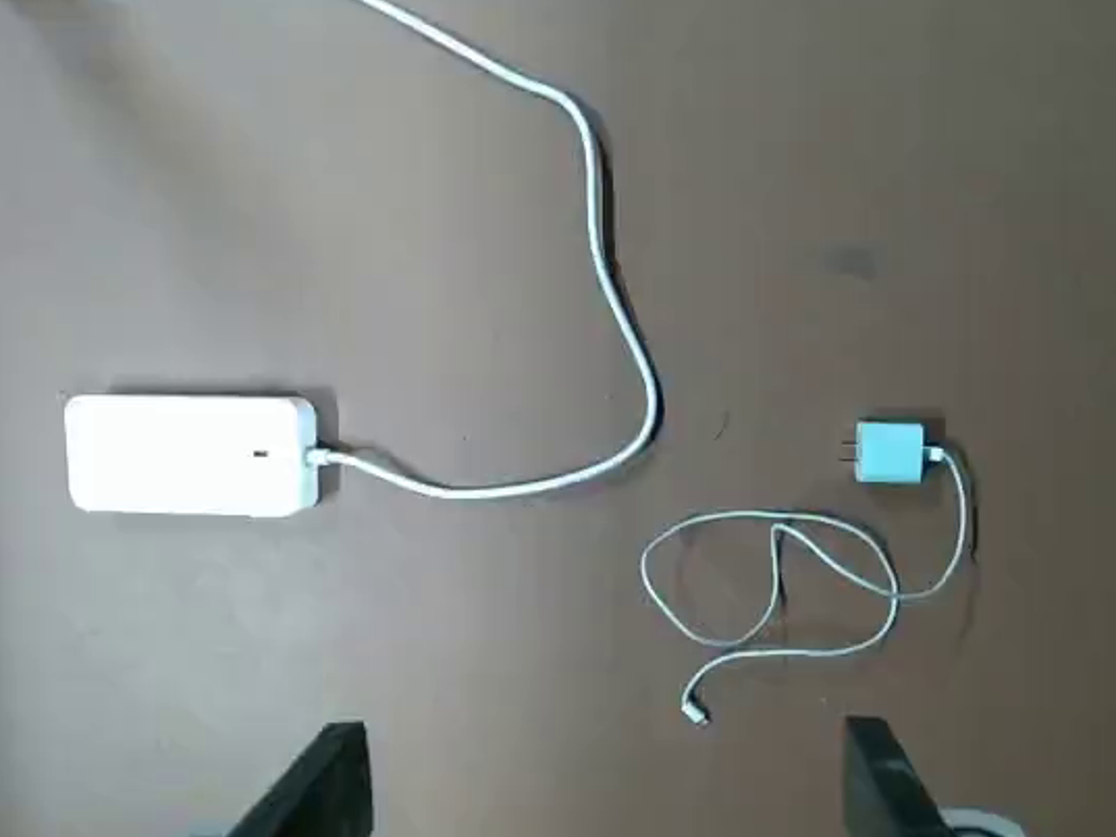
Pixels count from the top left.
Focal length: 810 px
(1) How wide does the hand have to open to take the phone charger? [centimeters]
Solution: 8.7
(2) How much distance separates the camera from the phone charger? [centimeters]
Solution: 59.0
